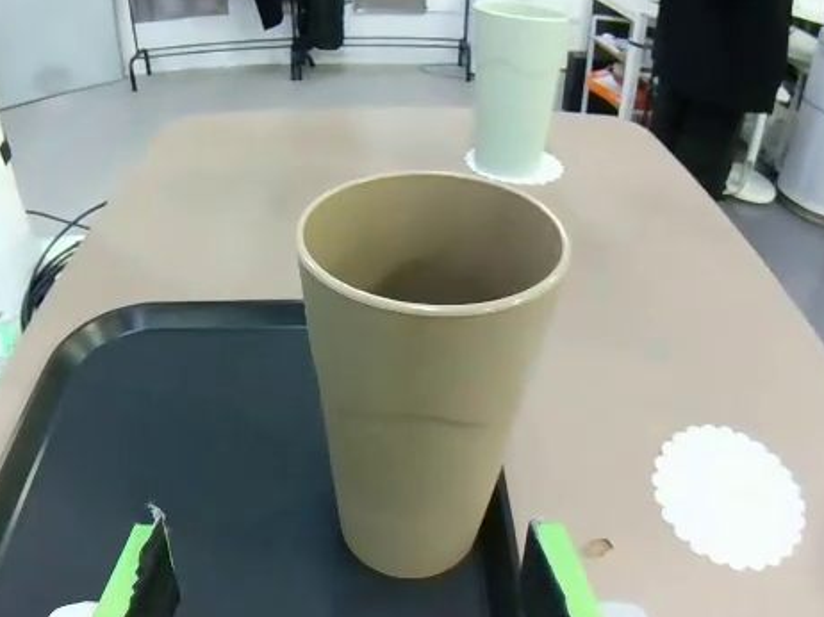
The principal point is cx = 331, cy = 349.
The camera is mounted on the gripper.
Locate the brown cup in 3D relative to the camera. Output x, y, z in centimeters, where the axes are x right, y down, z forward.

3.7, -3.4, 24.8

